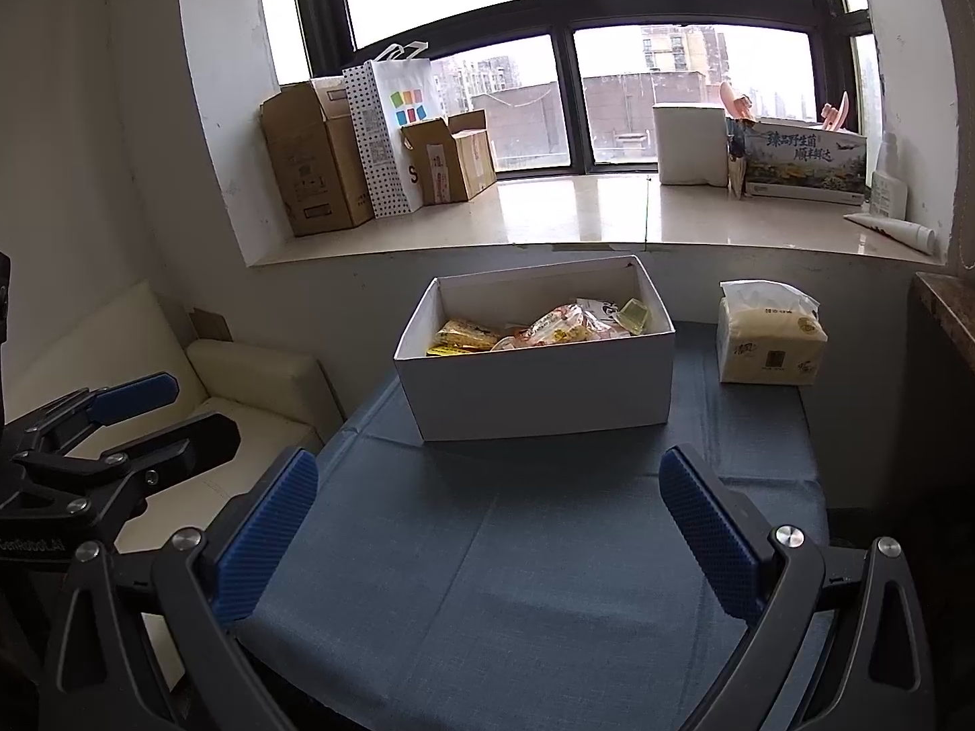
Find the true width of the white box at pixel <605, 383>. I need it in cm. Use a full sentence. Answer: For the white box at pixel <605, 383>, the width is 28.5 centimetres.
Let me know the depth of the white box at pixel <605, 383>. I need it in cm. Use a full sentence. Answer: The distance from the camera to the white box at pixel <605, 383> is 40.8 centimetres.
